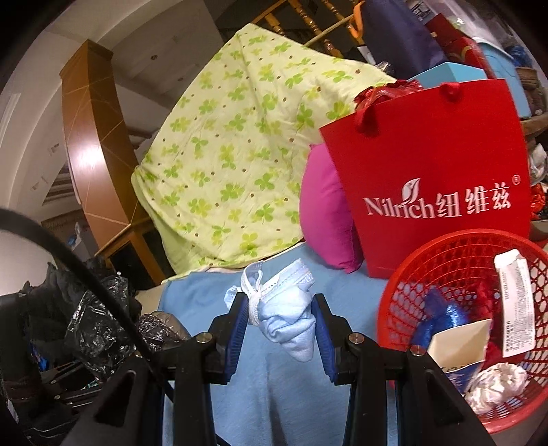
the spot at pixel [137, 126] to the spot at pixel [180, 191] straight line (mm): 2890
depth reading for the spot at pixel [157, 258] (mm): 1122
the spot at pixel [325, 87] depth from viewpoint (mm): 550
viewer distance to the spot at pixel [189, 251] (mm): 1170
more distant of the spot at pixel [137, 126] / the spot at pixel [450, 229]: spot at pixel [137, 126]
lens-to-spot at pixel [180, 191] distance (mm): 1081
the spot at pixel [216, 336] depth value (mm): 81
